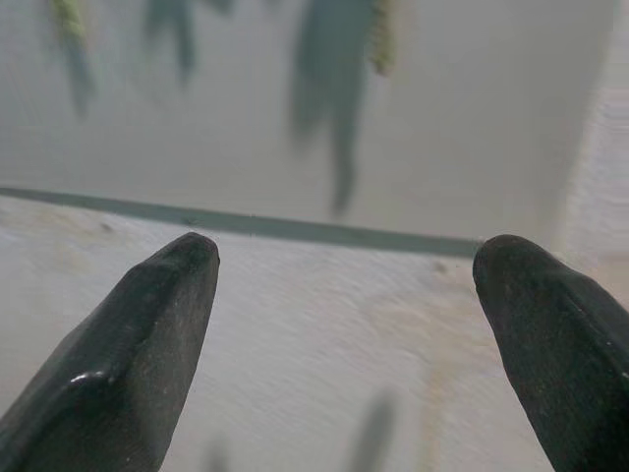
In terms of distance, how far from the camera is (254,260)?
18.4 centimetres

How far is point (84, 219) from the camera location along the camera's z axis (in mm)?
209

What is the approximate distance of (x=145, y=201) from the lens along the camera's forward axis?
18.7 cm

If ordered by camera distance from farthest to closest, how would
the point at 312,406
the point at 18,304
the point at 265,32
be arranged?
1. the point at 18,304
2. the point at 312,406
3. the point at 265,32

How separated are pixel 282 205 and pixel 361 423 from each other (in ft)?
0.416

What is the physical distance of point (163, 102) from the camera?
158mm

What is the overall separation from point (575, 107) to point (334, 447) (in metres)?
0.204

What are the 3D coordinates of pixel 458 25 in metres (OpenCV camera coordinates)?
(0.043, -0.060, 0.115)

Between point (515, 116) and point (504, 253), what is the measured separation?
0.055 metres

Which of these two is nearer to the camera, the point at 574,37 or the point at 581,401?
the point at 581,401

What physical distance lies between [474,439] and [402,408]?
35 mm

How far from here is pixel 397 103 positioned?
13.0 centimetres

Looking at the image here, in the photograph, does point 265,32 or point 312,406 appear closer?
point 265,32

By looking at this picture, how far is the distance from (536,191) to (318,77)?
8.2cm

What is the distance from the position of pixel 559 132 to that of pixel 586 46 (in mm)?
24

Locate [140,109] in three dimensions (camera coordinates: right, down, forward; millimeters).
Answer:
(-70, -50, 163)

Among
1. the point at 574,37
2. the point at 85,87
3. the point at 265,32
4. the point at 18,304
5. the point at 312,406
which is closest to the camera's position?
the point at 574,37

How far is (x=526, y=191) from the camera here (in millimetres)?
132

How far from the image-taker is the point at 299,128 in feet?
0.477

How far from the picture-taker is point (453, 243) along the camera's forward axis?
148 mm

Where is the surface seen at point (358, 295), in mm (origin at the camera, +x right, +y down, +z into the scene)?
(21, 27, 175)

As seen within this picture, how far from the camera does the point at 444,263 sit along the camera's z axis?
0.504 ft

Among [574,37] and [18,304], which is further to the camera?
[18,304]
